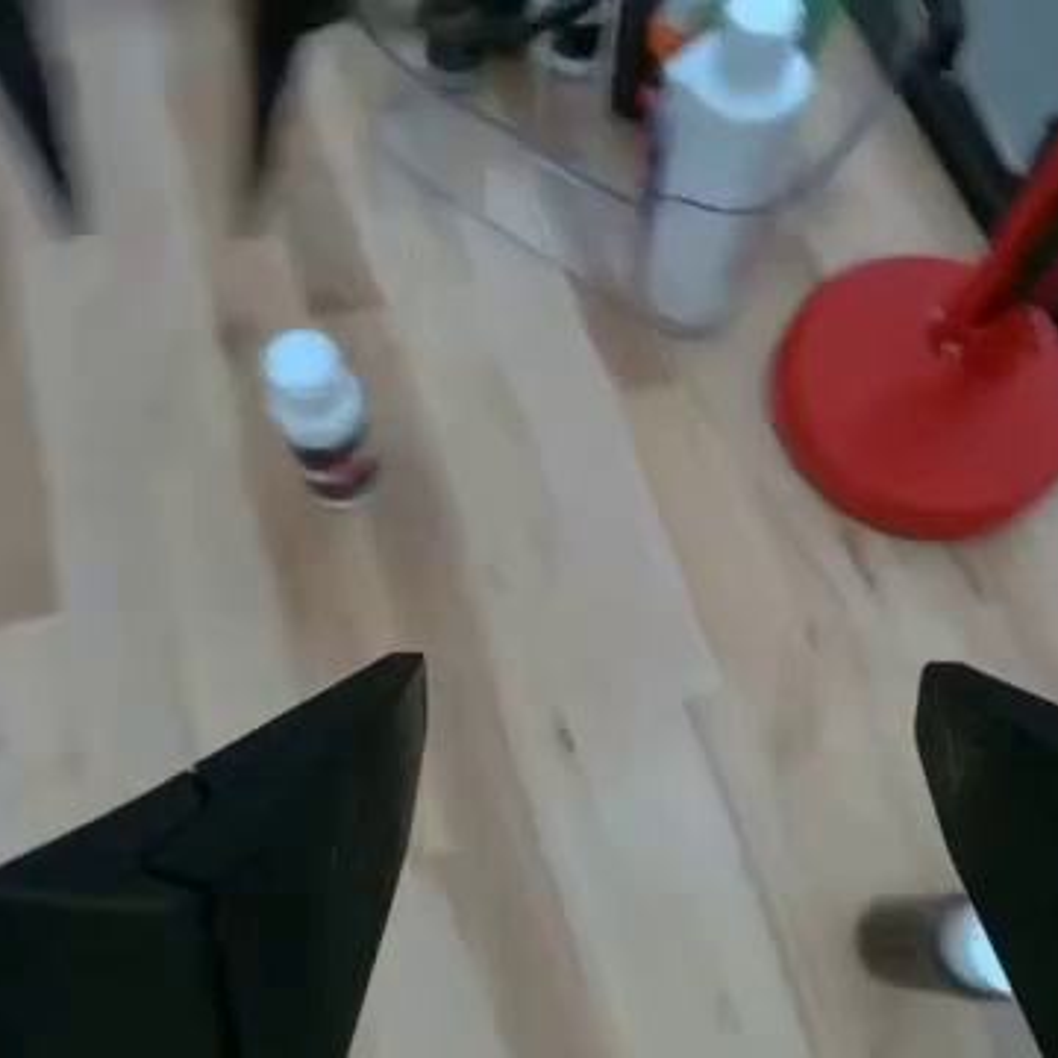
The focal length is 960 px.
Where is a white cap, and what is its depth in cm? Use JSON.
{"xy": [747, 54], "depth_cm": 34.1}
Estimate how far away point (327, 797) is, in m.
0.08
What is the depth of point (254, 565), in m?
0.42
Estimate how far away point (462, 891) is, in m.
0.38
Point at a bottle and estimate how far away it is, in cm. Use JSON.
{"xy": [315, 395], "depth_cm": 34.9}
